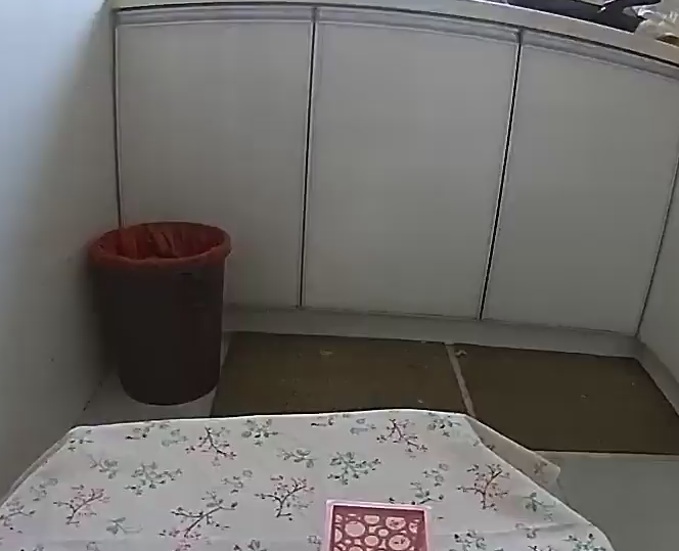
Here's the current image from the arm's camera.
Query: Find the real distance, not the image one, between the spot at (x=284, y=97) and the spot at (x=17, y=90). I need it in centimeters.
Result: 55.3 cm
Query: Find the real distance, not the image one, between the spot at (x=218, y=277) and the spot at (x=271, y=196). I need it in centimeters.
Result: 24.2 cm
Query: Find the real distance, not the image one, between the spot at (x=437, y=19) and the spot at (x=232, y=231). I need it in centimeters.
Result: 61.2 cm
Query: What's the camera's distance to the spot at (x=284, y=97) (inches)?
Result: 48.7 in
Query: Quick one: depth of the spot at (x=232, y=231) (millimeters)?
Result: 1343 mm
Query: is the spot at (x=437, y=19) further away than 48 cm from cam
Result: yes
